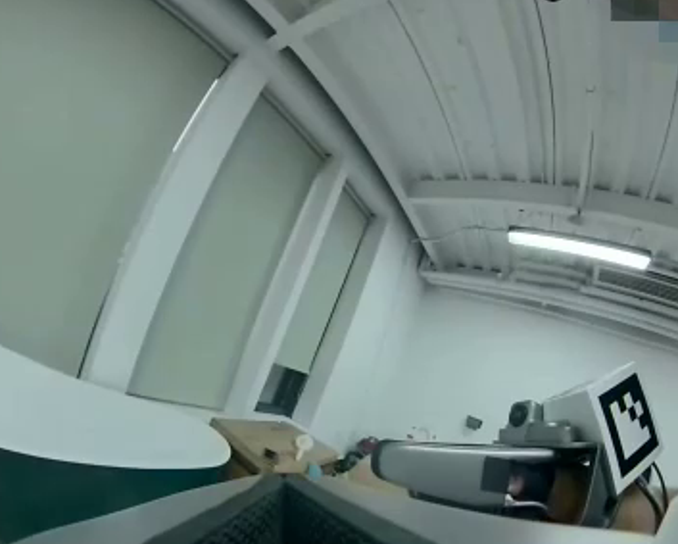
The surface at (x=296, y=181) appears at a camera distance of 7 feet.
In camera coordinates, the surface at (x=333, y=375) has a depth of 8 feet.
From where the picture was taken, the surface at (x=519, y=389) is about 10 feet away.
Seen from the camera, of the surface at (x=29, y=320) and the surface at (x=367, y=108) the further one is the surface at (x=367, y=108).
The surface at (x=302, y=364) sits 8 feet from the camera.
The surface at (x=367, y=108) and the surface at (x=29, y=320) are 8 feet apart.
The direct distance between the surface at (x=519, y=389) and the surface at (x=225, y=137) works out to 12 feet.
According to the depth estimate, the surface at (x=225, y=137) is 5 feet from the camera.
